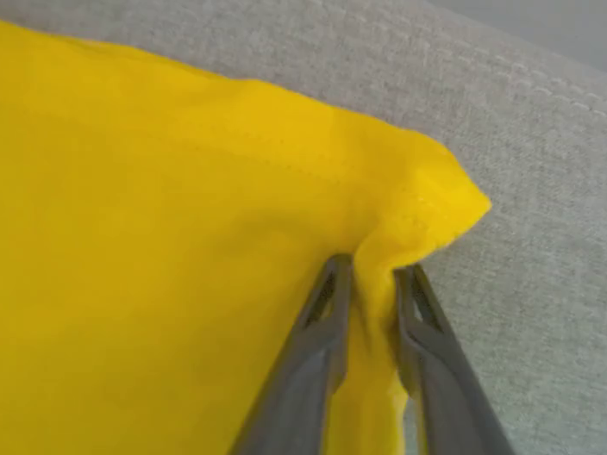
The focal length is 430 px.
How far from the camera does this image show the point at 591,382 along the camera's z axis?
124 millimetres

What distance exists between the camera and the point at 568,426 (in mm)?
122

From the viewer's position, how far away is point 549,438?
122 millimetres

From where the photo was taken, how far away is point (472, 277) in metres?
0.13

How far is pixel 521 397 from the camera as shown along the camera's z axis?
124 millimetres

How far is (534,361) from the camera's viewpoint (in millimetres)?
125

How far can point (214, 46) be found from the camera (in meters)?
0.13
